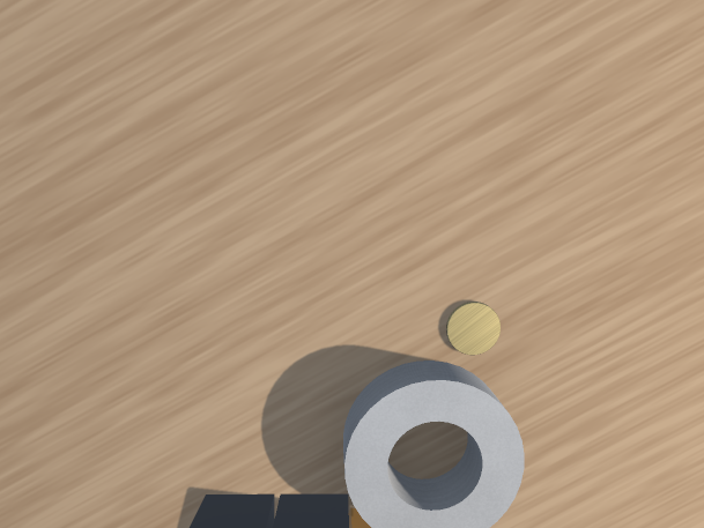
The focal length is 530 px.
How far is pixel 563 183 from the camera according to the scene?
18.4cm

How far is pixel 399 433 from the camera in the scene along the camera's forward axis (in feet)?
0.576

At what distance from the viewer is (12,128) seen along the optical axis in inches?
6.83

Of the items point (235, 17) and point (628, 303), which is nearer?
point (235, 17)

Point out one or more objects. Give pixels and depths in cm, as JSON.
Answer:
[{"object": "coin", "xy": [473, 328], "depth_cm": 18.9}]

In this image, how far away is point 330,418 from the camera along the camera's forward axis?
19.4 centimetres

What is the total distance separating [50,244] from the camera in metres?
0.180

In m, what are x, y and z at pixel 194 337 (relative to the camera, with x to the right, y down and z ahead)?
(-0.055, 0.026, 0.187)

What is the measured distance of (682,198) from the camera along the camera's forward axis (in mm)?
187

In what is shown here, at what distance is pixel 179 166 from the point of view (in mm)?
178

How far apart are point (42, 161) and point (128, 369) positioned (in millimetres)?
75

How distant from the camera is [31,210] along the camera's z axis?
0.583 feet

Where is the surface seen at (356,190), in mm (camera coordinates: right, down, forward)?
(2, -25, 181)

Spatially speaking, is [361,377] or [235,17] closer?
[235,17]

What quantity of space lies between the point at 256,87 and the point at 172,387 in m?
0.107

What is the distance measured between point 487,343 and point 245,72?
4.87 inches

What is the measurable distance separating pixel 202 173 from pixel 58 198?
0.158 ft
